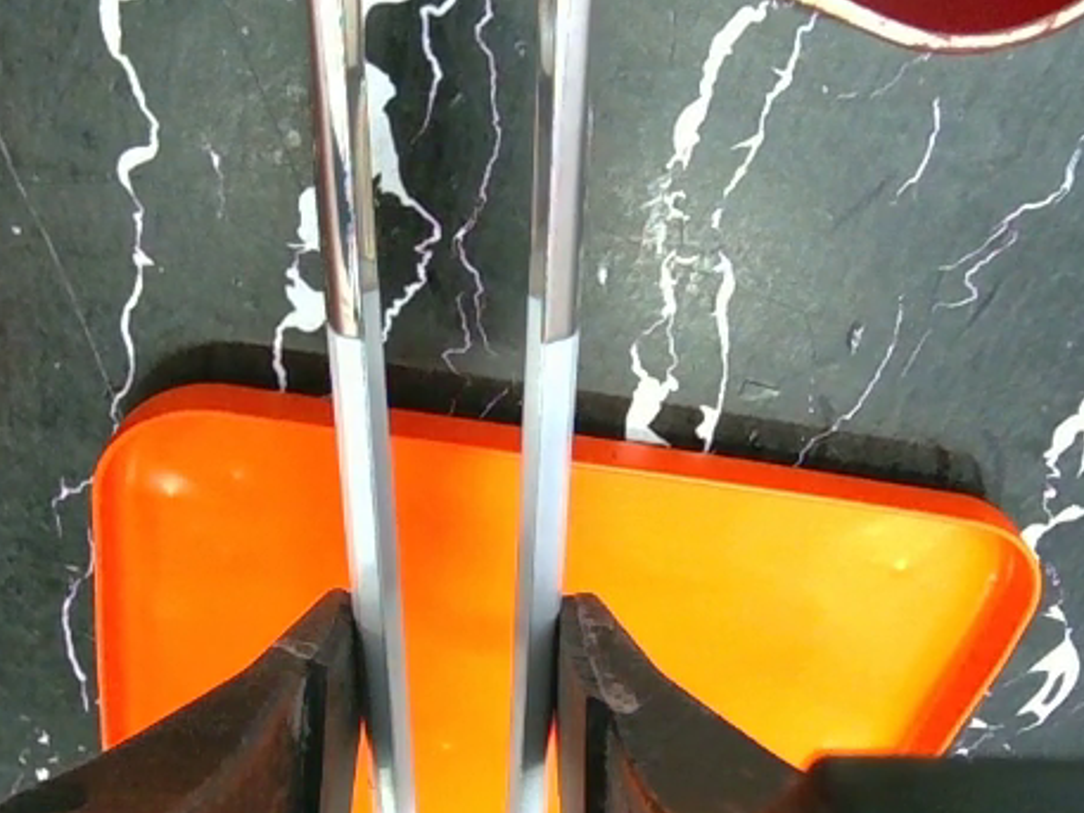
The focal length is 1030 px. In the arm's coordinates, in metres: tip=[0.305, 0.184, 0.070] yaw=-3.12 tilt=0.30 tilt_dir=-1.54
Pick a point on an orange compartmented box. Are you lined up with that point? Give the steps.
Orange compartmented box: pixel (821, 596)
Going straight down, the gripper lands at: (465, 459)
Gap right in the picture ≈ 0.075 m
Gap up in the picture ≈ -0.042 m
Picture right, in the arm's axes = (cos(yaw), sin(yaw)) = (cos(-3.12), sin(-3.12)) = (-1.000, -0.022)
Picture up, in the arm's axes = (-sin(yaw), cos(yaw)) = (0.022, -1.000)
Move = gap right × picture right + gap up × picture up = 0.075 × (-1.000, -0.022) + (-0.042) × (0.022, -1.000) = (-0.076, 0.040) m
Goal = tip + move = (0.305, 0.184) + (-0.076, 0.040) = (0.229, 0.224) m
Length of the move = √((-0.076)² + 0.040²) = 0.086 m
Lined up (within 0.02 m)? 0.086 ≥ 0.02, so no
